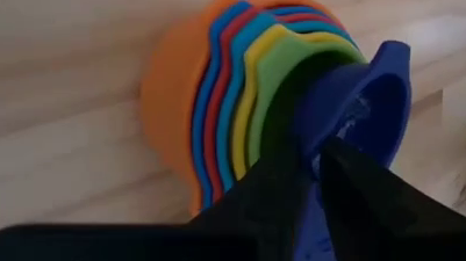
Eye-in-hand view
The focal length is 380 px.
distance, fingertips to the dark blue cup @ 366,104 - 3.4 cm.
